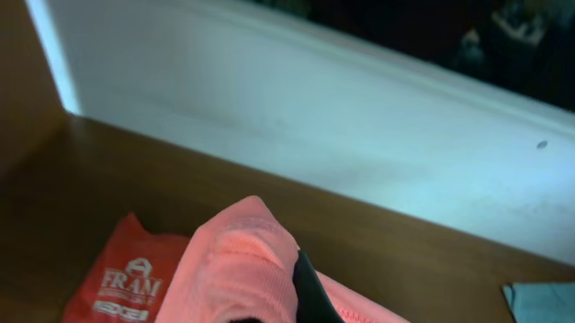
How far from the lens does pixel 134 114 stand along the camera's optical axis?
73.6 centimetres

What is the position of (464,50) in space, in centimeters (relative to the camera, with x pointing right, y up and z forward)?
(34.2, 21.6, 56.9)

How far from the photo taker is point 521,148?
0.632 meters

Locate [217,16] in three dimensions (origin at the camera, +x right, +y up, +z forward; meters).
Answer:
(-0.128, 0.264, 0.542)

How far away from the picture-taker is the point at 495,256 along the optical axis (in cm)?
81.9

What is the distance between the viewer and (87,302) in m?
0.479

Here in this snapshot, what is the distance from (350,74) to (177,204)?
1.525 feet

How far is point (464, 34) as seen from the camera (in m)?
0.554

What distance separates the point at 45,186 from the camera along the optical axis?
0.618 m

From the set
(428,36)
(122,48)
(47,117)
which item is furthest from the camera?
(47,117)

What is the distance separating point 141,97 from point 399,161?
62.4 centimetres

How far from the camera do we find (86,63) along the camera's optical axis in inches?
25.81

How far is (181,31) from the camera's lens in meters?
0.572

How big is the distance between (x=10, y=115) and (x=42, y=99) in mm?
83

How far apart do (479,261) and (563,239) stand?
0.835 ft

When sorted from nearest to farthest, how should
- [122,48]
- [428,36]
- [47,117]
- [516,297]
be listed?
[428,36] → [122,48] → [47,117] → [516,297]

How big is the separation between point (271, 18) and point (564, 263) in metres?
1.074

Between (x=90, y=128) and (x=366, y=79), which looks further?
(x=90, y=128)

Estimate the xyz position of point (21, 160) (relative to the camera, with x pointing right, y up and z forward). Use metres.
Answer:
(-0.577, 0.003, 0.646)

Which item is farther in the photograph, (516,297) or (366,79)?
(516,297)

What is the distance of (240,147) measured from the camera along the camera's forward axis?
758 millimetres

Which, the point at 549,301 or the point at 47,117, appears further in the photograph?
the point at 549,301

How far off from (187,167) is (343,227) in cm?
41.8
